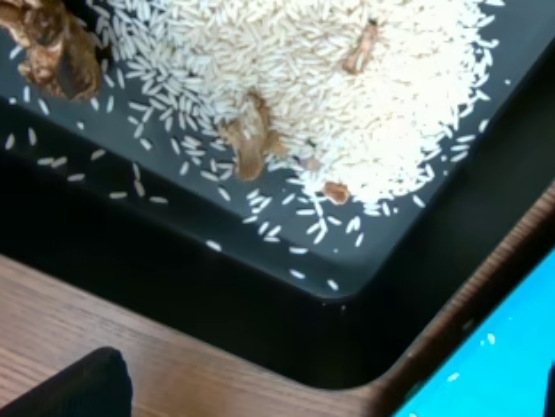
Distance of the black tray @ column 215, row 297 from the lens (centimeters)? 22.7
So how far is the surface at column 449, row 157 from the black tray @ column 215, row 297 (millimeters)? 103
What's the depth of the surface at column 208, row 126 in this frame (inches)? 8.2
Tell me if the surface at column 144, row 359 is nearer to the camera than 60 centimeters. yes
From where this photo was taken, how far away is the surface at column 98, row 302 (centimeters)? 26.1
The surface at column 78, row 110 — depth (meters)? 0.210
